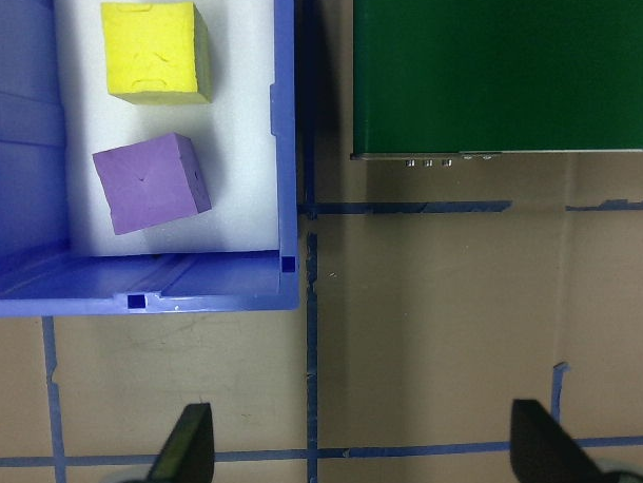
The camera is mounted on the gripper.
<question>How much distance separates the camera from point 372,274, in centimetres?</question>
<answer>44.3 centimetres</answer>
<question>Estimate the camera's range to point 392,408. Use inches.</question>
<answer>18.2 inches</answer>
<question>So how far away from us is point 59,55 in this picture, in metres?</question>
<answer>0.372 metres</answer>
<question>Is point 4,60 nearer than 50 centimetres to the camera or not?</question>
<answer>yes</answer>
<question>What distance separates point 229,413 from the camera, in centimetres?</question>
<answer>45.8 centimetres</answer>
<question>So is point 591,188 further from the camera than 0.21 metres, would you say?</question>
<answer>yes</answer>
